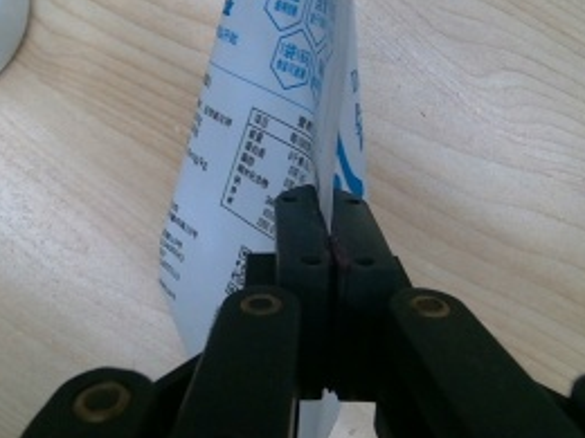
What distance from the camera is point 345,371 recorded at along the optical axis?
3.26 inches

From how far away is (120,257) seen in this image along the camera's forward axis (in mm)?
198

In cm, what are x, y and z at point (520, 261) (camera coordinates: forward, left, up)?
(21.1, -9.7, -1.8)

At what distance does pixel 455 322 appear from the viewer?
70 mm

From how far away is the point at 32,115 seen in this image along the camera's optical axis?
19.2 centimetres

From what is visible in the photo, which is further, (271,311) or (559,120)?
(559,120)

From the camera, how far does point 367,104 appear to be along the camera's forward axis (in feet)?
0.66

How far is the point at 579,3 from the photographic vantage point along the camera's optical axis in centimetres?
20.6

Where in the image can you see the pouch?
(284, 111)

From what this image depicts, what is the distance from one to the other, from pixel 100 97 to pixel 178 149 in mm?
38

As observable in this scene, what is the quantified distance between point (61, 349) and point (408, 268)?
0.15 metres

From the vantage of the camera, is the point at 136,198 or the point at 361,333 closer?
the point at 361,333

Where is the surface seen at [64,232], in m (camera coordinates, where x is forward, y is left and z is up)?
(0.196, 0.093, -0.005)

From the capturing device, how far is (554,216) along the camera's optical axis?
0.21m

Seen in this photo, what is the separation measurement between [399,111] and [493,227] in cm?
6.4

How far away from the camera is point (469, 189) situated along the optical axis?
207 millimetres
